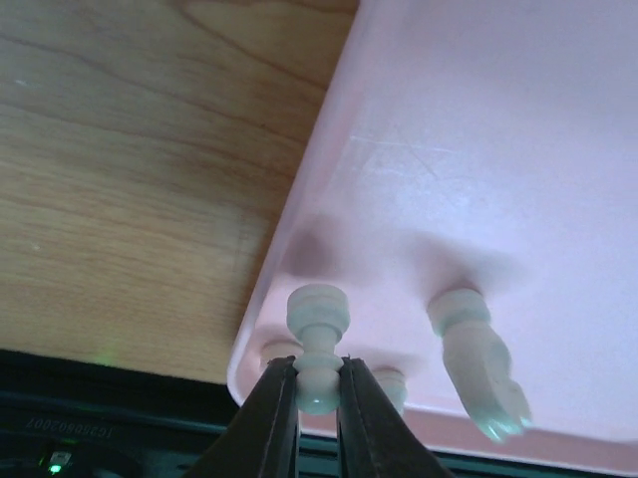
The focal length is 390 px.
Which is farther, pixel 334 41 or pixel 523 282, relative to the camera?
pixel 523 282

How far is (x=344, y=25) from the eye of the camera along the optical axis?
0.071 meters

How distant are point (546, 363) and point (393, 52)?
0.409ft

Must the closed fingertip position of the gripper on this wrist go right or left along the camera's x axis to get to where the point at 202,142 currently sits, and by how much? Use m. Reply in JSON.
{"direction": "left", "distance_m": 0.025}

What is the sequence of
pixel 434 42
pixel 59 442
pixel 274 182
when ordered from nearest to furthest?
1. pixel 434 42
2. pixel 274 182
3. pixel 59 442

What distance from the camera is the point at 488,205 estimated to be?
9.5cm

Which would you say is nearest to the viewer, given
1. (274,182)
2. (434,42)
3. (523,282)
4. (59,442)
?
(434,42)

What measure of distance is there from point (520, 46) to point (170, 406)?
0.555ft

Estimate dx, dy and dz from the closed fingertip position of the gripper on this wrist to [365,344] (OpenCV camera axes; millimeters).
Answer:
(16, 0, 34)

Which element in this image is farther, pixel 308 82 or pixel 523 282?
pixel 523 282

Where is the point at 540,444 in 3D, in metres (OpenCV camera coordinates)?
(0.099, 0.089, 0.169)

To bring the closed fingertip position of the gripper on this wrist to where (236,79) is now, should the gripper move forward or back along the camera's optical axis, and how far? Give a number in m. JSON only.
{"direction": "back", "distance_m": 0.018}

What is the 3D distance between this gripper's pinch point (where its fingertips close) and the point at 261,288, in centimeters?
2.7

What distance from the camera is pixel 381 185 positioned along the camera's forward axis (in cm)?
9.1

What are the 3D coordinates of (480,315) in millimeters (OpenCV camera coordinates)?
(47, 21, 109)

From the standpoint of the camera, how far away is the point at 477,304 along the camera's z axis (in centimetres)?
11.1

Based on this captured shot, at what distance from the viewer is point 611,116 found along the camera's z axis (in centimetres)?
8.1

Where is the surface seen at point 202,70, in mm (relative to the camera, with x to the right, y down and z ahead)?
(-22, -33, 76)

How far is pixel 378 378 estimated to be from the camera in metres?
0.138

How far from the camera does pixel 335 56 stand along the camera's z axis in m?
0.074

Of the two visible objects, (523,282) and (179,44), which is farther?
(523,282)

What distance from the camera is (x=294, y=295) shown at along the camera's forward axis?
10.2 cm

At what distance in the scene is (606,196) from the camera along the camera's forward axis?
9.4 cm

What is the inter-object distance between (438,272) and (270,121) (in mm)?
61

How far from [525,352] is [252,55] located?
5.04 inches

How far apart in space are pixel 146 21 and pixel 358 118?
4.3cm
